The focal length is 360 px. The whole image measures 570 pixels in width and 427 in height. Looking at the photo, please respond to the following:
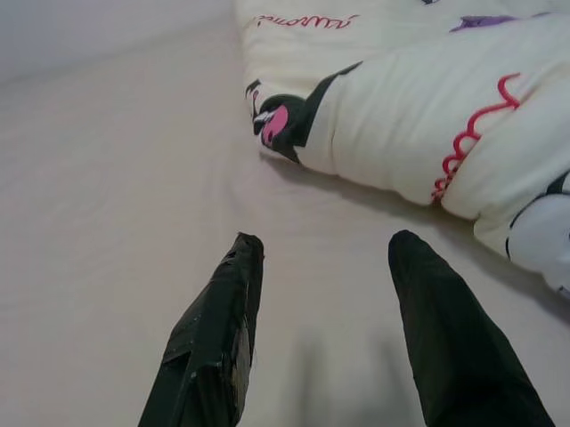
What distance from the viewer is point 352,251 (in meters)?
0.30

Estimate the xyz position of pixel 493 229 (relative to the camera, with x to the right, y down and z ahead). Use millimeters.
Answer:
(129, 11, 227)

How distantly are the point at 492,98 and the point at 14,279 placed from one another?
458 millimetres

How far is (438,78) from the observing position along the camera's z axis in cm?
23.4

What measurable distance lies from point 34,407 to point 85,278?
0.11m

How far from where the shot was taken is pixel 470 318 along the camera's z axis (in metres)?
0.07

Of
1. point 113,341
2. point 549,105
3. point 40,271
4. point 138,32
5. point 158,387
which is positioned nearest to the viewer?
point 158,387

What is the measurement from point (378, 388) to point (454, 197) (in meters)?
0.13

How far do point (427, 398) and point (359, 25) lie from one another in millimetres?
458

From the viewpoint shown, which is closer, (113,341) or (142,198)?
(113,341)

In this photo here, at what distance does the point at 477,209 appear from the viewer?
8.89 inches

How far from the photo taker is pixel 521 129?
20.0 centimetres

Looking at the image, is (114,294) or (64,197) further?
(64,197)

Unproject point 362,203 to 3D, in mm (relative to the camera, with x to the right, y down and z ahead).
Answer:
(67, -8, 329)

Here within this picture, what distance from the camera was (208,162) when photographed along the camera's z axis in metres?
0.42

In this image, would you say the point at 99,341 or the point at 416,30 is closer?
the point at 99,341

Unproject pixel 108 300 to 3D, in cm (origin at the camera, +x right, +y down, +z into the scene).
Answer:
(-16.4, 8.1, 33.1)

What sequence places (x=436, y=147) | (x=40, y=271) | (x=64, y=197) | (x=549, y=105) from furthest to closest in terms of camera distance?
(x=64, y=197) > (x=40, y=271) > (x=436, y=147) > (x=549, y=105)

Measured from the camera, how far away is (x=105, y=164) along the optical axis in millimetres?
479

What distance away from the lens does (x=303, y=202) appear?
0.35 metres

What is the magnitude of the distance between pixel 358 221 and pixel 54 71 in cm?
84.3

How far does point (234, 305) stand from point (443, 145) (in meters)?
0.20

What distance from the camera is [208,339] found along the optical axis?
6.5cm
